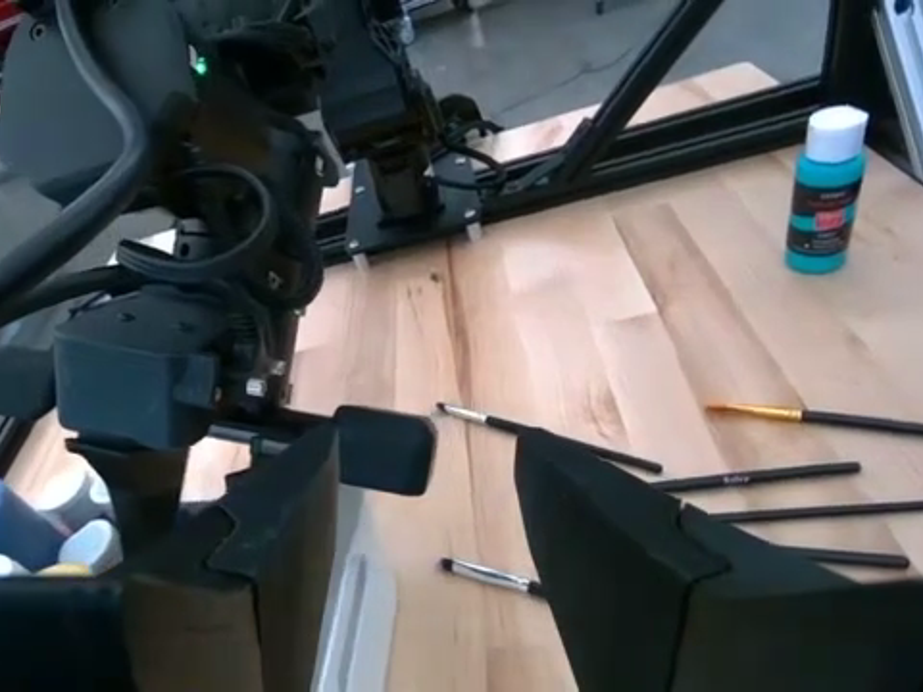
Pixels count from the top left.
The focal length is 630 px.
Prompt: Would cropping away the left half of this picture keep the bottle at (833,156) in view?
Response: yes

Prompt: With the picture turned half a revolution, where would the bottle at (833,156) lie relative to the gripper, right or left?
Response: left

